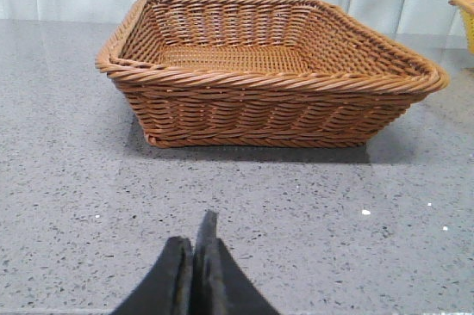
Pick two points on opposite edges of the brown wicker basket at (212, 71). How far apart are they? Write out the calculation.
Real size ≈ 23.0 cm
Edges: (101, 71), (444, 71)
Apparent size = 444 - 101 = 343 px
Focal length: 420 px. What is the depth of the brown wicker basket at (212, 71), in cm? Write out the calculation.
Distance = focal length · real size / apparent size = 420 · 23.0 / 343 = 28.2 cm
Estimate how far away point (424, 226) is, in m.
0.25
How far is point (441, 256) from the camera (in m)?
0.22
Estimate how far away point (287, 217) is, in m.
0.25
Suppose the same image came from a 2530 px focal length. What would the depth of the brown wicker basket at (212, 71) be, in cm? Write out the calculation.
Distance = focal length · real size / apparent size = 2530 · 23.0 / 343 = 169.7 cm
